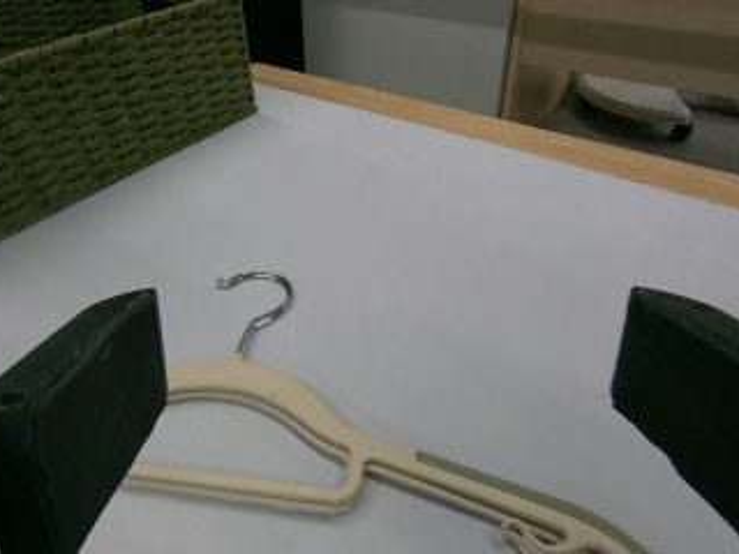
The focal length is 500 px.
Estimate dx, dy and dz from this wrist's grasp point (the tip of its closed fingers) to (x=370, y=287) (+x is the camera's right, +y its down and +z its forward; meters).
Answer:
(-0.003, 0.000, 0.212)

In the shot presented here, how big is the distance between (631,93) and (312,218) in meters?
1.699

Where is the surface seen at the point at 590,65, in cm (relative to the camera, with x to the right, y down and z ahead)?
(57.7, -55.5, 134.2)

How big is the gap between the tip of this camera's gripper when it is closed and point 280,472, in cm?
15.2

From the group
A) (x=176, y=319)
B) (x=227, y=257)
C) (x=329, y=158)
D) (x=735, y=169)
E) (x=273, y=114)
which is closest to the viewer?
(x=176, y=319)

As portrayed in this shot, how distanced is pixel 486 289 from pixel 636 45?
1.239 meters

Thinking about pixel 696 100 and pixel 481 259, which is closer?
pixel 481 259

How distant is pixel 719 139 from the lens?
1672 mm

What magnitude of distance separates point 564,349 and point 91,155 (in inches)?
15.20

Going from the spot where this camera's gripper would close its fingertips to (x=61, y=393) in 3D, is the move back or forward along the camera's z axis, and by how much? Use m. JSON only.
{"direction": "back", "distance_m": 0.053}

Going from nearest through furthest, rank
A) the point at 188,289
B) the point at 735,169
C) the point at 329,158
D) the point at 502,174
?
the point at 188,289 → the point at 502,174 → the point at 329,158 → the point at 735,169

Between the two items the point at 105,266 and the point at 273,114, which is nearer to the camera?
the point at 105,266

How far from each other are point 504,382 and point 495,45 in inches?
53.98

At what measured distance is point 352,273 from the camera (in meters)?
0.335

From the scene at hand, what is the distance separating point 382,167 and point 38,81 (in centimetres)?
27.3

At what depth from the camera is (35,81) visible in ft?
1.159

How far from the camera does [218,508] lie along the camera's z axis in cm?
21.7

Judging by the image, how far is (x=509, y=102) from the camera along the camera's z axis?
4.899 feet

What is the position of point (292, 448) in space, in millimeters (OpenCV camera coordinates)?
(-37, 83, 239)

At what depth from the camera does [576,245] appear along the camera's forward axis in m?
0.351

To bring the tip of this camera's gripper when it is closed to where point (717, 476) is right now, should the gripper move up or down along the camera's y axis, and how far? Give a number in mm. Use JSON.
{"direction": "down", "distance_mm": 23}

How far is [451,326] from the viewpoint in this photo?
0.298 m

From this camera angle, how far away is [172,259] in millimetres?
351

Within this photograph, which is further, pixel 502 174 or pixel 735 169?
pixel 735 169

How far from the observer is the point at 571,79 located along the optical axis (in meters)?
1.915

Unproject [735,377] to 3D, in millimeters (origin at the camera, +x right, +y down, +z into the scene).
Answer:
(51, 14, 73)

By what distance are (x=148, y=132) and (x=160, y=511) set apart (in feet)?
1.114
